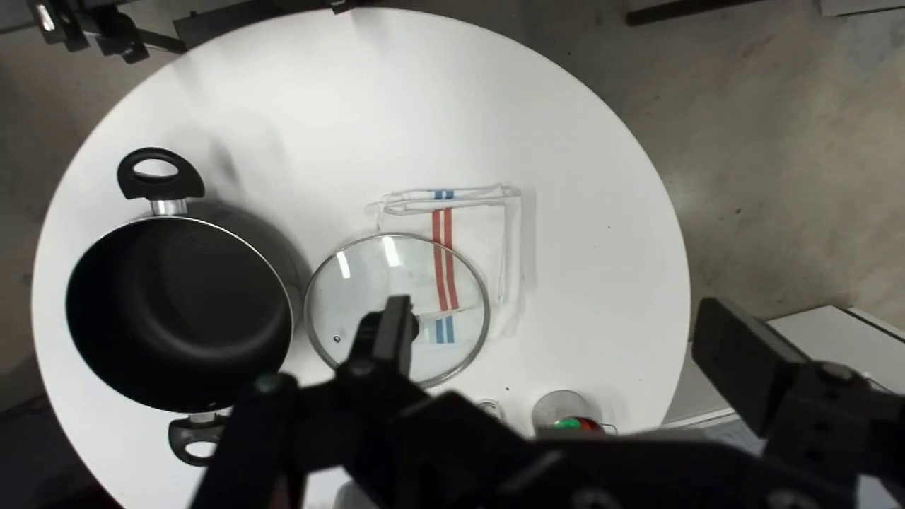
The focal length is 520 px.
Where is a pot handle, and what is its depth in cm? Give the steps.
Location: (171, 188)
Endpoints: (161, 148), (161, 200)
Apparent size = 200 - 148 = 52 px
Actual size: about 5.6 cm
Distance from the camera = focal length * actual size / apparent size = 520 * 5.6 / 52 = 56.0 cm
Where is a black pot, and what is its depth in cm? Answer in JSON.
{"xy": [184, 302], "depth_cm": 68.3}
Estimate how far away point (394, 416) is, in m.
0.10
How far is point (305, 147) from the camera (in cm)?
63.9
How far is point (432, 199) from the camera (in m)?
0.66
